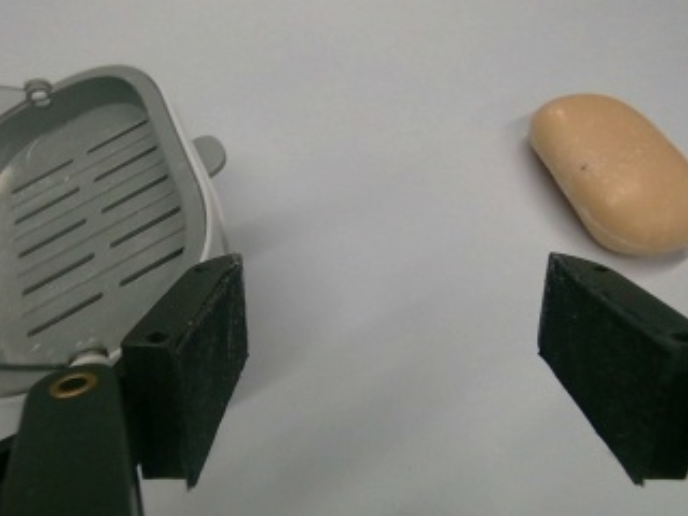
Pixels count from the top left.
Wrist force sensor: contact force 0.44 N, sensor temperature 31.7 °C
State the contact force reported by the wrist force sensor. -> The contact force is 0.44 N.
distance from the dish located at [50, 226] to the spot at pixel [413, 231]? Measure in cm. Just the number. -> 13.9
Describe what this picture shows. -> Dark gripper jaws are above a pale surface, with a grey slotted dish on the left and a tan bar of soap at the upper right.
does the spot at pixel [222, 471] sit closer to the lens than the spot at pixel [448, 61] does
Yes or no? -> yes
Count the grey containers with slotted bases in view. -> There is one grey container with a slotted base.
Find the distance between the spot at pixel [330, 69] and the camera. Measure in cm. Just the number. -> 26.9
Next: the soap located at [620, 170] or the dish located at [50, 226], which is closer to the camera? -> dish
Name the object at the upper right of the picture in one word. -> Soap
